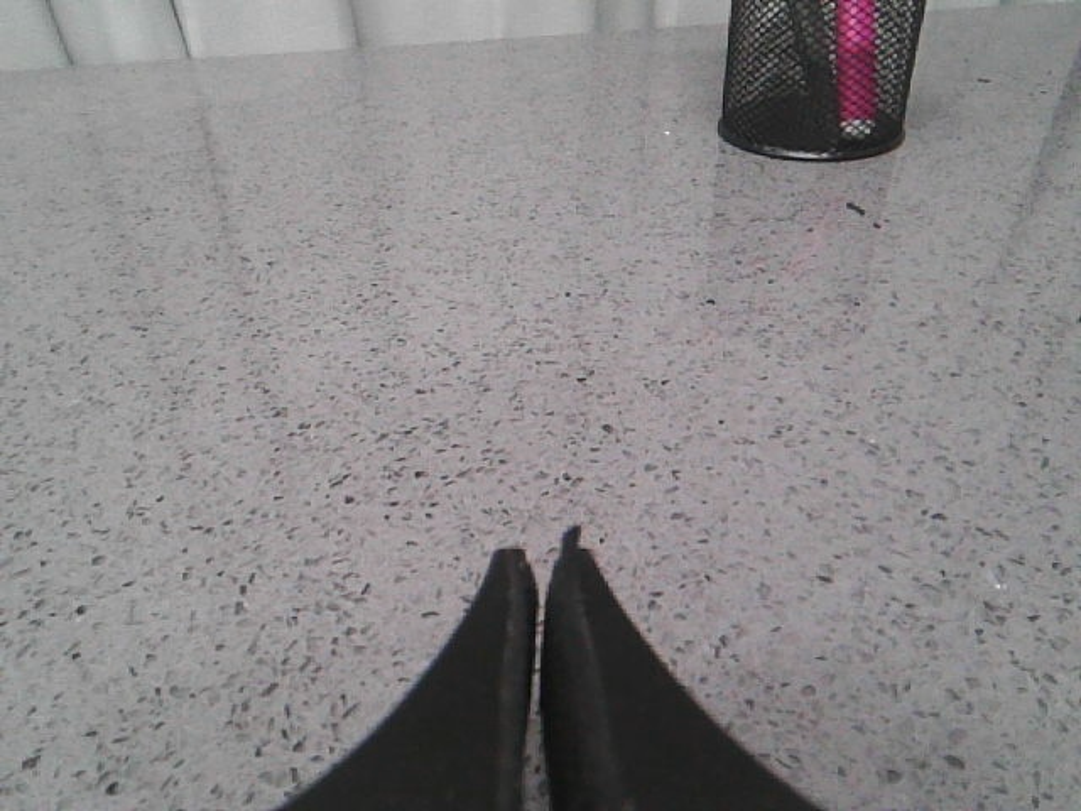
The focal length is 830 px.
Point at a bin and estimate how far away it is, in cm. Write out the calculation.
Location: (823, 87)
Opposite edges: (725, 75), (909, 82)
Apparent size = sqrt((909 - 725)^2 + (82 - 75)^2) = 184 px
Actual size ≈ 7.6 cm
Depth = focal length * actual size / apparent size = 830 * 7.6 / 184 = 34.3 cm
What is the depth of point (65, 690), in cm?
15.8
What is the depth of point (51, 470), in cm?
20.9
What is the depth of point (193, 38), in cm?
53.0
